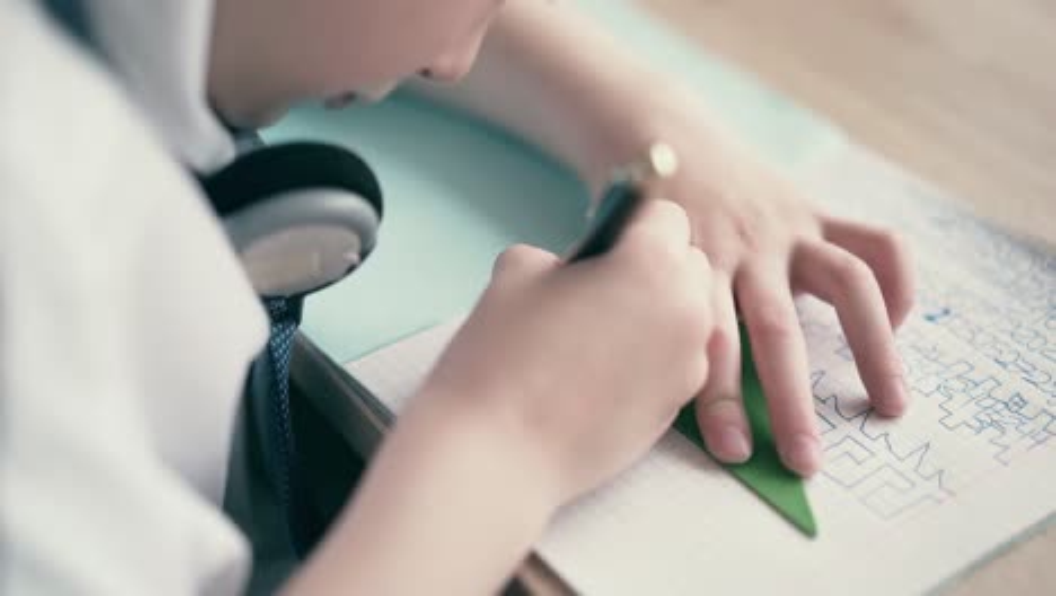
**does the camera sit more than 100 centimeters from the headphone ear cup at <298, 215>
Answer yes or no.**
no

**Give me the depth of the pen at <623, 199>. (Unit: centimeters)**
about 57.8 centimeters

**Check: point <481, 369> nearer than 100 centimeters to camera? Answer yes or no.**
yes

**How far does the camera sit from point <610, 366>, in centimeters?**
about 60.9 centimeters

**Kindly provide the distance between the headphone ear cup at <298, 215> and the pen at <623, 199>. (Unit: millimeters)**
about 107 millimeters

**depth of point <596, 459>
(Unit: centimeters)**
about 60.7 centimeters

